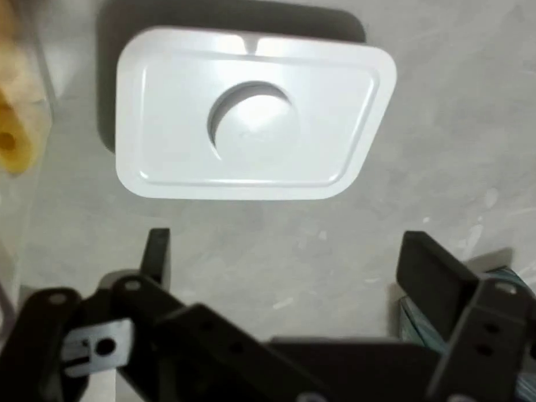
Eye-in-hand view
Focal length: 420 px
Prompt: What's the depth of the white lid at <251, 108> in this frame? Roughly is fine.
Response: 25 cm, roughly.

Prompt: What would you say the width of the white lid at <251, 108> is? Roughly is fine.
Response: Best guess: 17 cm.

